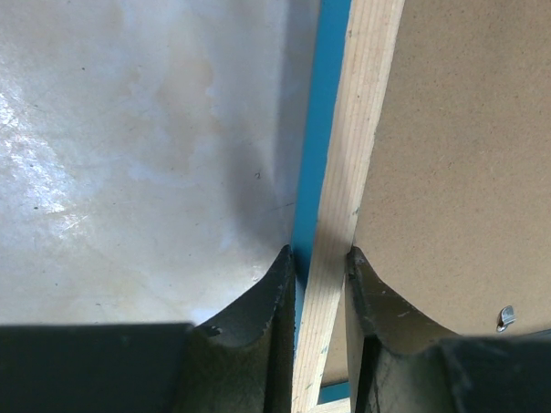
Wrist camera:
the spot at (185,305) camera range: 0.155 meters
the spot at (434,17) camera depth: 0.109 meters
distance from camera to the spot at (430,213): 0.150 meters
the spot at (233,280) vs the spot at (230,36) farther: the spot at (233,280)
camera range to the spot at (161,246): 0.138 meters
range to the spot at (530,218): 0.166 meters
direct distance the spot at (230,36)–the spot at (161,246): 0.072 meters
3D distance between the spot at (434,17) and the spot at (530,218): 0.108 meters
